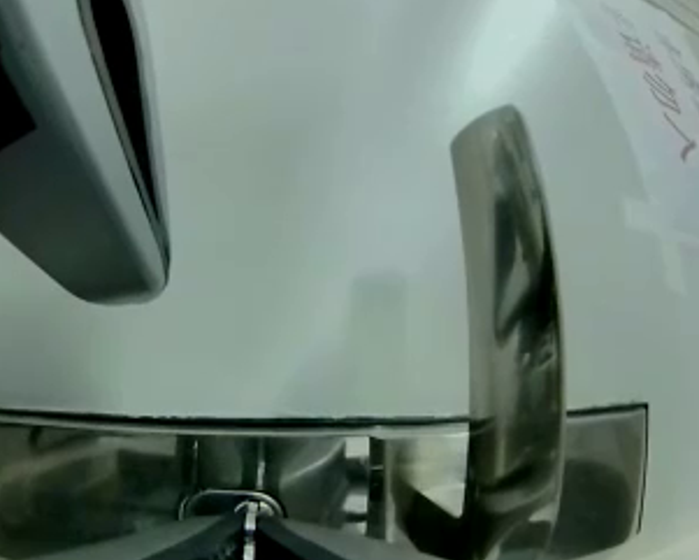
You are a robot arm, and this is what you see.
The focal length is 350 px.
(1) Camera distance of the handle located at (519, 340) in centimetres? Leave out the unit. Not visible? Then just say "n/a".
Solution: 7.8
